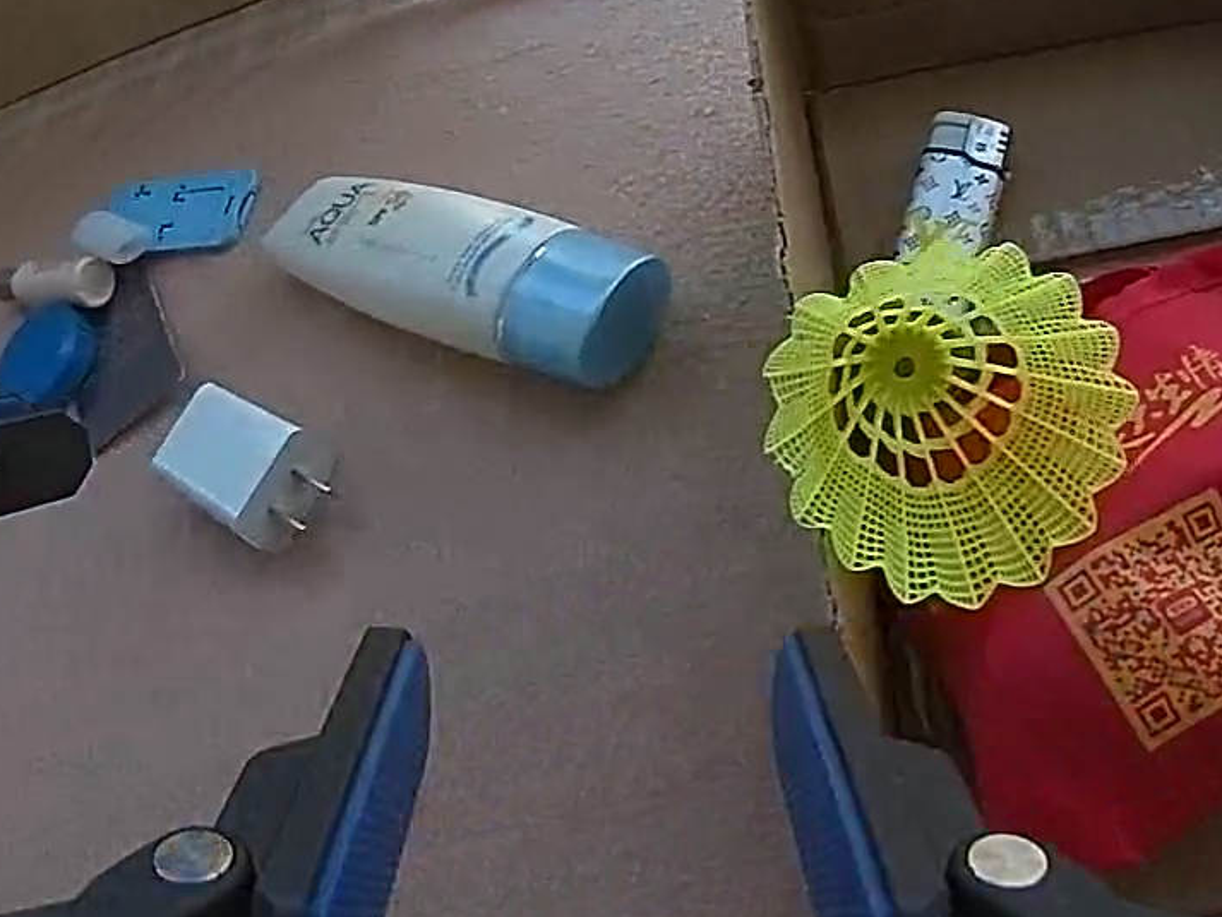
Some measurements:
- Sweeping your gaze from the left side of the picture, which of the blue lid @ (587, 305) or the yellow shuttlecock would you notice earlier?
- the blue lid
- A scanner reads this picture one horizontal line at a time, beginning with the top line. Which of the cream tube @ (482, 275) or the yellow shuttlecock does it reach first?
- the cream tube
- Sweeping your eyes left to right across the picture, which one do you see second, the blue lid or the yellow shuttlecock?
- the yellow shuttlecock
